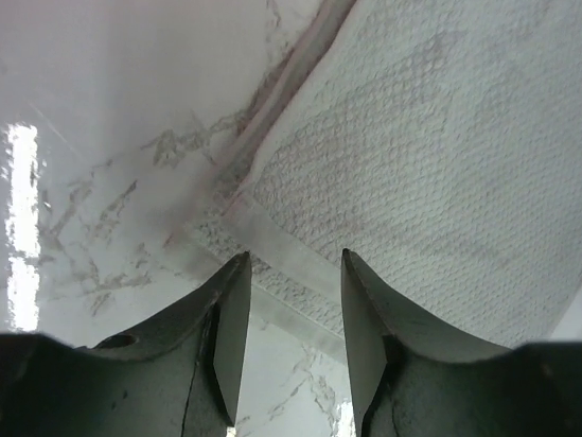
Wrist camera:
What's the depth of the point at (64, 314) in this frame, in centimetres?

15.7 cm

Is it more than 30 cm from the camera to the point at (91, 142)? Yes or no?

no

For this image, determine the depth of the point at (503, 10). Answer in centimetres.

20.4 cm

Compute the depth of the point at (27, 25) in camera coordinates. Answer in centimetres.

13.3 cm

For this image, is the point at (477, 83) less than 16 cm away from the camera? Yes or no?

no

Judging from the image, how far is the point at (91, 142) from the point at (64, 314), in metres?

0.065 m

